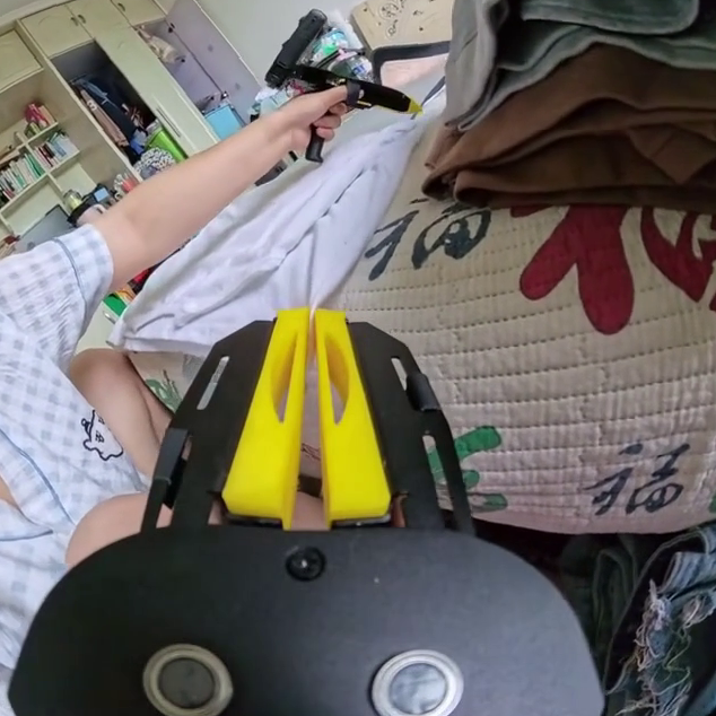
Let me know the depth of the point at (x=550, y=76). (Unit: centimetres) 12.6 centimeters
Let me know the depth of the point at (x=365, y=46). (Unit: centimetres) 161.8 centimeters
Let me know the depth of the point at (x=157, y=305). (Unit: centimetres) 43.7 centimeters
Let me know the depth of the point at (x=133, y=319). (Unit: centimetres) 47.4 centimeters
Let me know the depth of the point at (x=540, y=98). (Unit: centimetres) 13.6 centimeters
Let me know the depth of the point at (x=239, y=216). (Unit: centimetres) 54.6 centimeters
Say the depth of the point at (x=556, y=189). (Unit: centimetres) 15.8 centimeters
